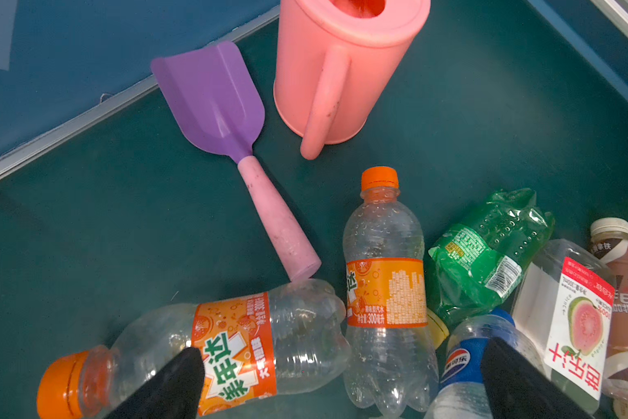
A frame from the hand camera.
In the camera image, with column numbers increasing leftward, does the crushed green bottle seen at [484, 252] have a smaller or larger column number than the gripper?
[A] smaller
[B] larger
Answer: A
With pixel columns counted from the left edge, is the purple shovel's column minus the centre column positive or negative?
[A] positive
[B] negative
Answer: B
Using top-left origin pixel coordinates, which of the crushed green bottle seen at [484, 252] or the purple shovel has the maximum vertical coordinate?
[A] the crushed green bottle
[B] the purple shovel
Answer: A
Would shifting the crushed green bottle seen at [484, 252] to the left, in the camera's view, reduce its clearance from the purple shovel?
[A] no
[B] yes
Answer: B
